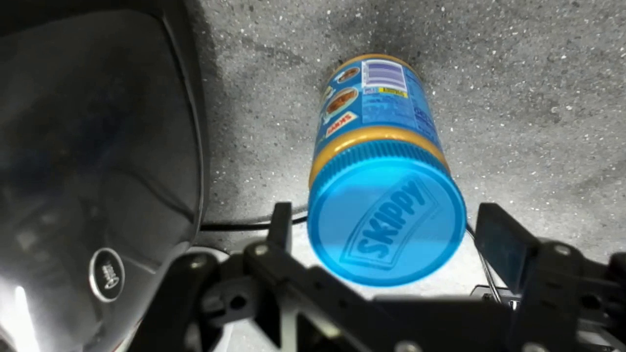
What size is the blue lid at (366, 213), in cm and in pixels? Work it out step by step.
Real size ≈ 7.0 cm
Opposite edges: (308, 213), (465, 213)
Apparent size = 465 - 308 = 157 px
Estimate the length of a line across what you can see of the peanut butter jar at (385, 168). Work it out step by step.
Real size ≈ 6.9 cm
Opposite edges: (308, 197), (442, 148)
Apparent size = √((442 - 308)² + (197 - 148)²) = 143 px
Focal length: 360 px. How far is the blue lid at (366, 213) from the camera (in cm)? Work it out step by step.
Depth = focal length · real size / apparent size = 360 · 7.0 / 157 = 16.1 cm
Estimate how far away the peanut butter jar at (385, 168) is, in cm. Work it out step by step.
Depth = focal length · real size / apparent size = 360 · 6.9 / 143 = 17.4 cm
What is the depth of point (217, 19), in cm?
23.8
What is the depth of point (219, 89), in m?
0.27
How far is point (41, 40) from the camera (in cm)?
13.9
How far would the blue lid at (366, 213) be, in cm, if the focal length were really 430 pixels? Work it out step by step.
Depth = focal length · real size / apparent size = 430 · 7.0 / 157 = 19.2 cm
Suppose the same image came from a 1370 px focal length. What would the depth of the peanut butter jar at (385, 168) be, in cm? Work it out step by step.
Depth = focal length · real size / apparent size = 1370 · 6.9 / 143 = 66.1 cm
